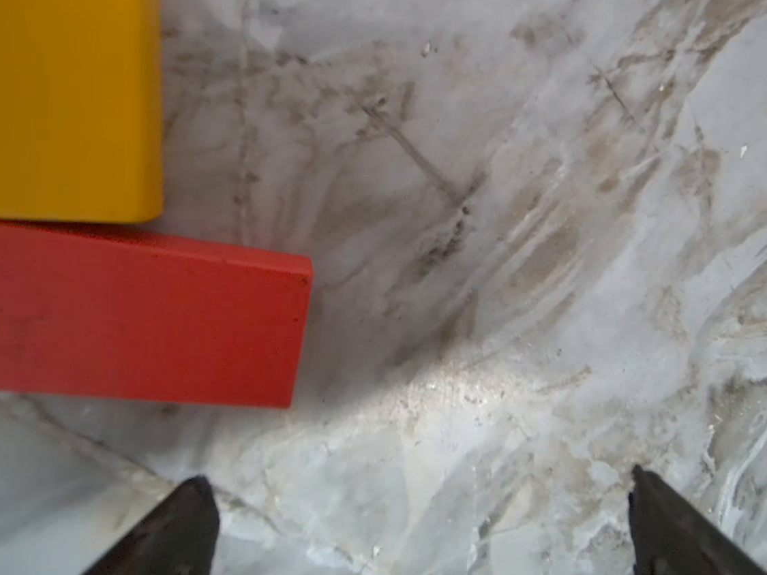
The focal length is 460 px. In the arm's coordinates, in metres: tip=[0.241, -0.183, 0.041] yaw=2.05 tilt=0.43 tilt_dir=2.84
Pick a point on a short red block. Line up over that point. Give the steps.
Short red block: at (125, 313)
Spot straight below the gripper: (384, 416)
Gap right in the picture ~ -0.054 m
Gap up in the picture ~ 0.038 m
Picture right, in the arm's axes = (cos(yaw), sin(yaw)) = (cos(2.05), sin(2.05)) = (-0.461, 0.887)
Picture up, in the arm's axes = (-sin(yaw), cos(yaw)) = (-0.887, -0.461)
Move = gap right * picture right + gap up * picture up = -0.054 * (-0.461, 0.887) + 0.038 * (-0.887, -0.461) = (-0.009, -0.065) m
Goal = tip + move = (0.241, -0.183) + (-0.009, -0.065) = (0.232, -0.248) m
Distance to move = sqrt((-0.009)**2 + (-0.065)**2) = 0.066 m
Already lined up (within 0.02 m)? 0.066 >= 0.02, so no
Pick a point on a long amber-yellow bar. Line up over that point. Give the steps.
Long amber-yellow bar: at (46, 18)
Spot straight below the gripper: (384, 416)
Gap right in the picture ~ -0.061 m
Gap up in the picture ~ 0.088 m
Picture right, in the arm's axes = (cos(yaw), sin(yaw)) = (cos(2.05), sin(2.05)) = (-0.461, 0.887)
Picture up, in the arm's axes = (-sin(yaw), cos(yaw)) = (-0.887, -0.461)
Move = gap right * picture right + gap up * picture up = -0.061 * (-0.461, 0.887) + 0.088 * (-0.887, -0.461) = (-0.050, -0.095) m
Goal = tip + move = (0.241, -0.183) + (-0.050, -0.095) = (0.191, -0.278) m
Distance to move = sqrt((-0.050)**2 + (-0.095)**2) = 0.107 m
Already lined up (within 0.02 m)? 0.107 >= 0.02, so no
